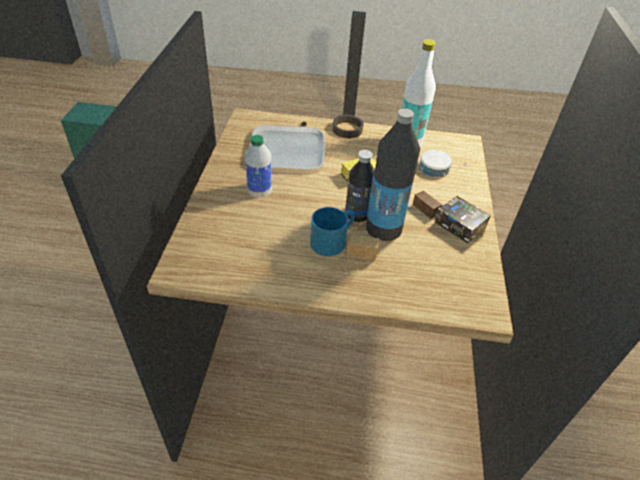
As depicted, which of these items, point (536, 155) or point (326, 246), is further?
point (536, 155)

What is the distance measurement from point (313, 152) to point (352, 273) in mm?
449

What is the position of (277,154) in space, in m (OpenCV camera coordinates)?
(-0.117, -0.235, 1.403)

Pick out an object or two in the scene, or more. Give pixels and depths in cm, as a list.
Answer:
- bottle (421, 91): 131.5 cm
- box (362, 246): 112.2 cm

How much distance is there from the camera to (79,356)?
196.5 centimetres

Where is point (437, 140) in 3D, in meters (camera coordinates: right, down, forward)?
(0.344, -0.291, 1.496)

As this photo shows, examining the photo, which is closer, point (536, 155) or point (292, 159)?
point (292, 159)

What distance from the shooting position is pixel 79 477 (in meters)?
1.653

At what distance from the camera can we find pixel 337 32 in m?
3.459

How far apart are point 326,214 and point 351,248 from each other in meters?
0.098

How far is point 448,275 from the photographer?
3.675 ft

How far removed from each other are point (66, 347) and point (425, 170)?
153.8 centimetres

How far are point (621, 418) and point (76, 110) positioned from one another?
8.526 ft

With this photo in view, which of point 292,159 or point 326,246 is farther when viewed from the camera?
point 292,159

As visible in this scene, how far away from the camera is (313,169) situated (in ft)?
4.408

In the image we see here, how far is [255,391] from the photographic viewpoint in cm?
189.7

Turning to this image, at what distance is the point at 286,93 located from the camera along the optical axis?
11.358ft

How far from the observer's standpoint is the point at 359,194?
1.168m
